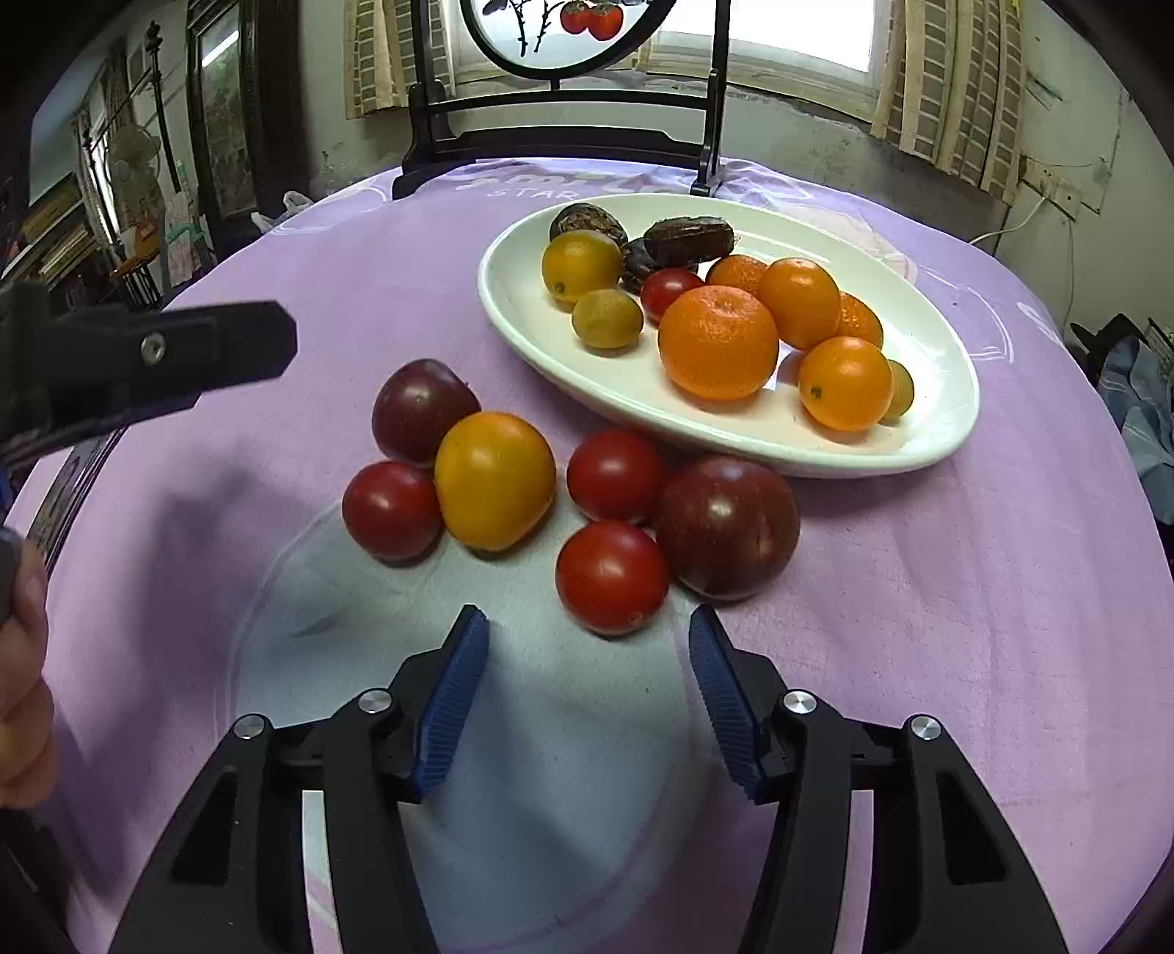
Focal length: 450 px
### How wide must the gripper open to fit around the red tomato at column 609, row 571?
1.2 inches

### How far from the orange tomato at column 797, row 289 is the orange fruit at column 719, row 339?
1.7 inches

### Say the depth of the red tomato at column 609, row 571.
4.4 inches

